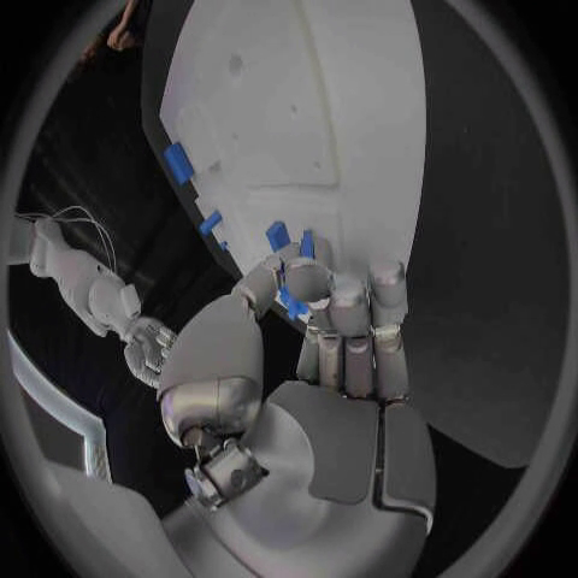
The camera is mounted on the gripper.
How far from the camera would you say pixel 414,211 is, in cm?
7.0 centimetres
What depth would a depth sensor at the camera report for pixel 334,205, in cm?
10.1 centimetres
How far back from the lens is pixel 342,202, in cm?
9.6 centimetres
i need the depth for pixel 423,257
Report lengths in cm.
8.3 centimetres
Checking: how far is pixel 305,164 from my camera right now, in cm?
9.0 centimetres
